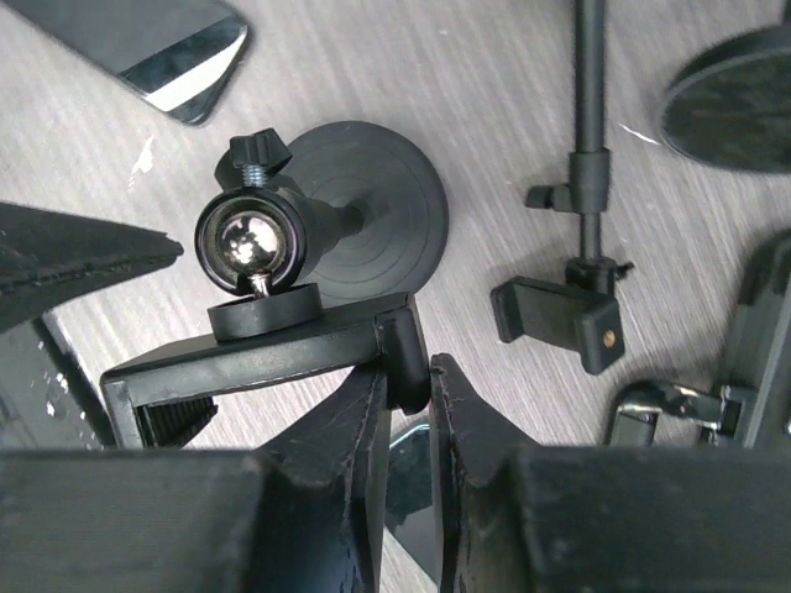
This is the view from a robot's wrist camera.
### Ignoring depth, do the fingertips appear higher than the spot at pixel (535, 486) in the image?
Yes.

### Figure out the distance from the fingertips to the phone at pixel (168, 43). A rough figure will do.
About 10 inches.

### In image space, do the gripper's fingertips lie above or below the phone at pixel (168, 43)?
Below.

